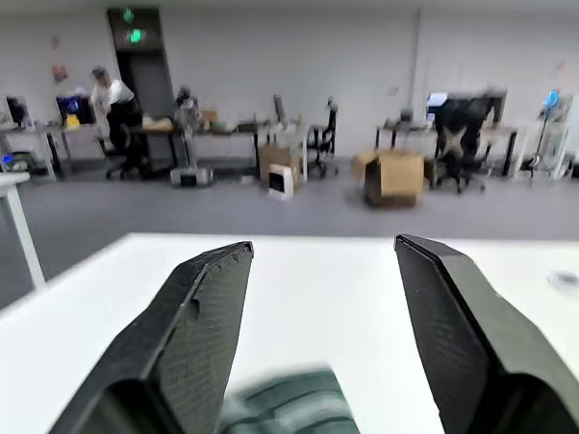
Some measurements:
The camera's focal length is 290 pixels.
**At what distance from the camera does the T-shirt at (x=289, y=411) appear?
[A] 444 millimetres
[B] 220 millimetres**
B

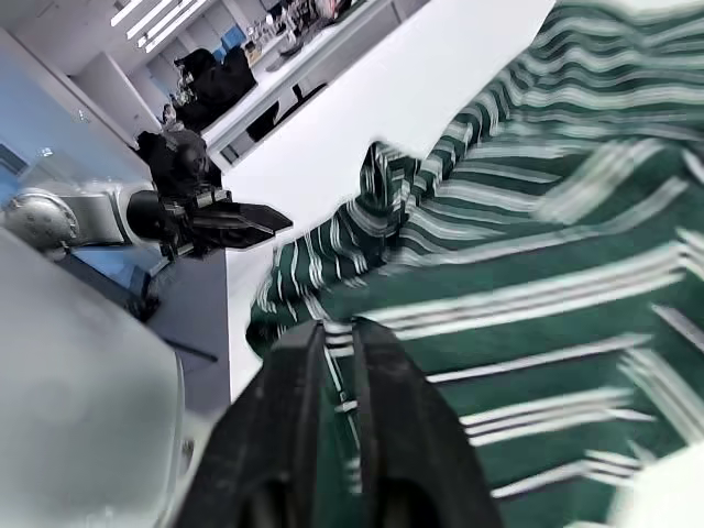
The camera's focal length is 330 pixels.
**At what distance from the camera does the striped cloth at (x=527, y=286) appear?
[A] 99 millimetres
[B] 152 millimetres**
B

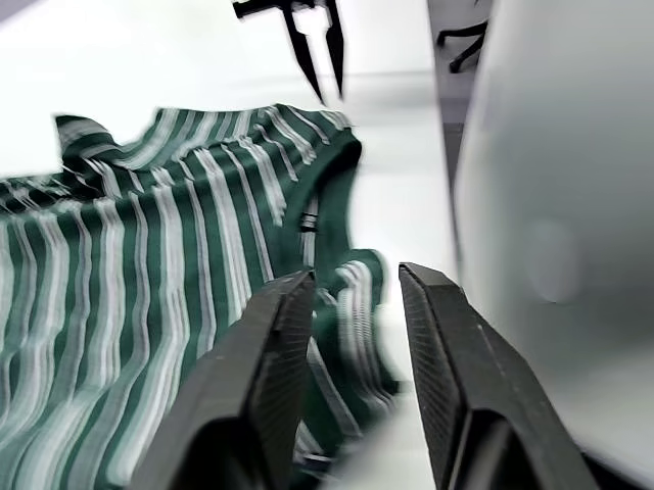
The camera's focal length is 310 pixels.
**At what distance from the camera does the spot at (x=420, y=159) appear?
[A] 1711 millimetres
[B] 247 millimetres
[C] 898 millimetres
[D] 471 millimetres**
B

